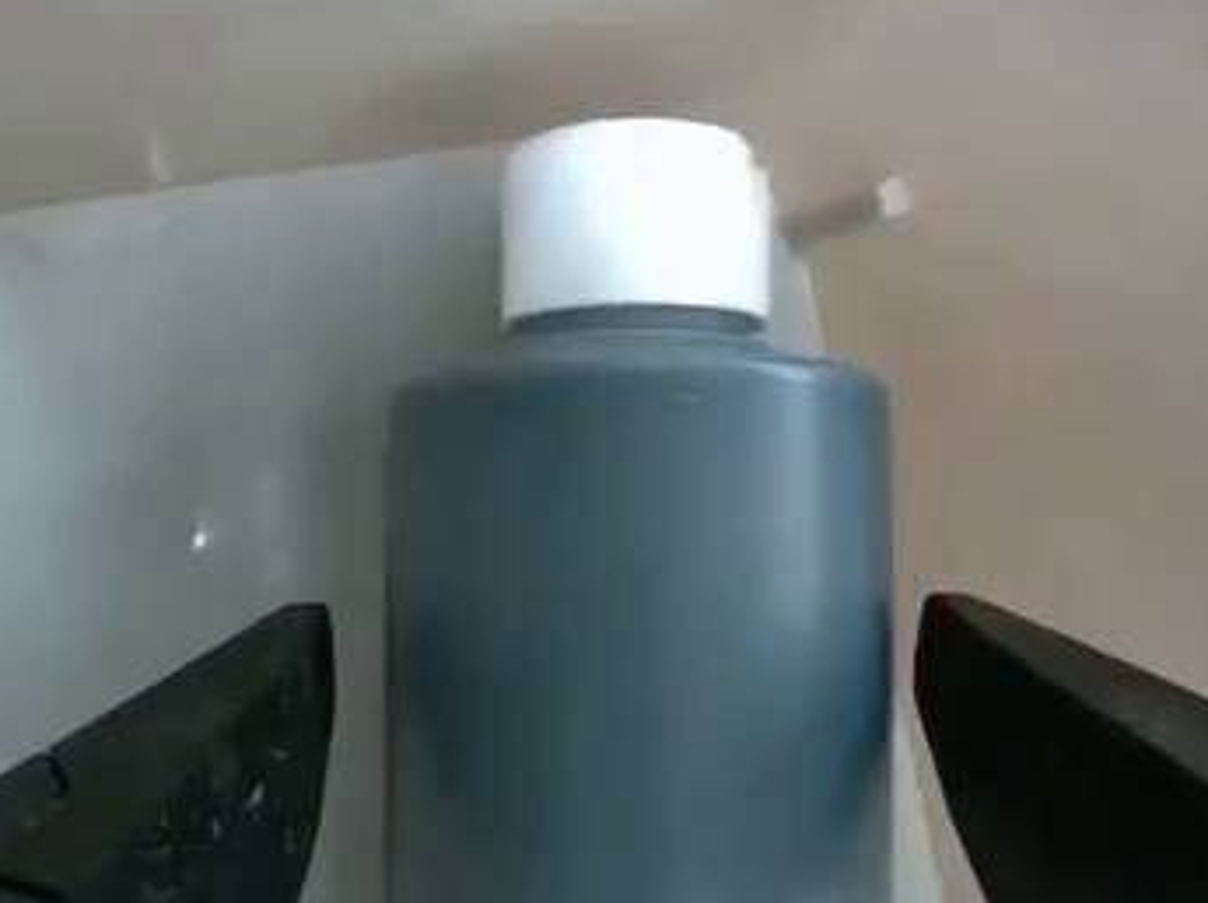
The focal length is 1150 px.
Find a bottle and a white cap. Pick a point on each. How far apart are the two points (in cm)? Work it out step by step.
Bottle: at (639, 533), depth ≈ 8.4 cm
White cap: at (639, 218), depth ≈ 9.0 cm
Gap across the image ≈ 2.4 cm
Depth gap = 9.0 - 8.4 = 0.6 cm
Straight-line distance = √(gap across the image² + depth gap²) = √(2.4² + 0.6²) = 2.5 cm
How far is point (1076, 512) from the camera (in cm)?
10.9
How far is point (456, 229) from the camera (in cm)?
13.5
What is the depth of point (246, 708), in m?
0.08
